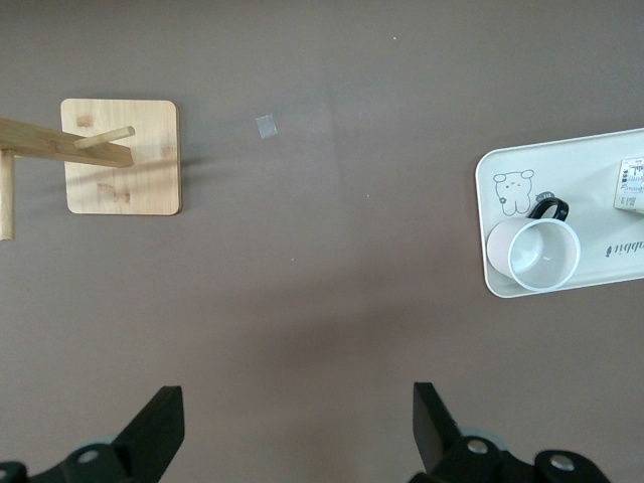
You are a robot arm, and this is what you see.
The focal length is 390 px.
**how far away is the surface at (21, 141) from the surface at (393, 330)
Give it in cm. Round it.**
50

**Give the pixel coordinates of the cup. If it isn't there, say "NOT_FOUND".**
(544, 255)

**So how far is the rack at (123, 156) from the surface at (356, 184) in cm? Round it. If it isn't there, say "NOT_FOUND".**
32

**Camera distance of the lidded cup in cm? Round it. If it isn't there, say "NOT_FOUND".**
NOT_FOUND

